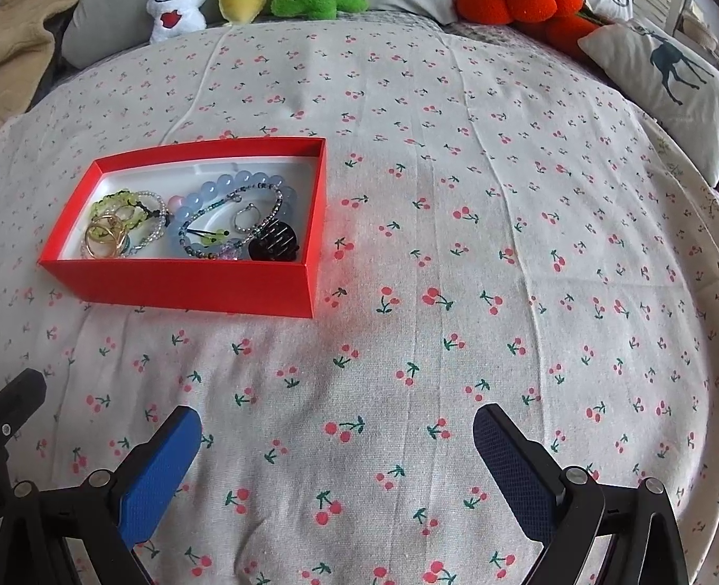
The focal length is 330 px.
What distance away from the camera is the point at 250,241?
0.460 feet

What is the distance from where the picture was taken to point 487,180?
240mm

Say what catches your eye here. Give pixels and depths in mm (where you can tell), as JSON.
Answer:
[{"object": "deer-print pillow", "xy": [674, 74]}, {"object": "pale blue bead bracelet", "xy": [209, 195]}, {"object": "shallow red box", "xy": [188, 287], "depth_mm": 153}]

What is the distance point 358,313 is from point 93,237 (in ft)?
0.592

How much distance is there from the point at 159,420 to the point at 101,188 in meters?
0.172

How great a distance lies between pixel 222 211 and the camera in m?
0.176

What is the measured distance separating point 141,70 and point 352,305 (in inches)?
17.22

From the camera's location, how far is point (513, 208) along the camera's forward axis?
0.226 metres

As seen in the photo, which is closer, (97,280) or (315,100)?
(97,280)

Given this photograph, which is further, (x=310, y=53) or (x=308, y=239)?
(x=310, y=53)

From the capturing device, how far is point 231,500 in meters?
0.129

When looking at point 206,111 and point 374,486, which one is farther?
point 206,111

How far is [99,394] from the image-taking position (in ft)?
0.482

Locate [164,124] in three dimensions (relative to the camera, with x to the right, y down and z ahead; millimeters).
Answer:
(-200, -182, 265)

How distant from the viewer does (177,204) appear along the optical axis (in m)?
0.167

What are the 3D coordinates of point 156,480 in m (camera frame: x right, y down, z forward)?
(-0.054, 0.050, 0.064)

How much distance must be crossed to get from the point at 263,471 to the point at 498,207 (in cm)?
23.2

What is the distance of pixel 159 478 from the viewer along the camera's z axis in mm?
65
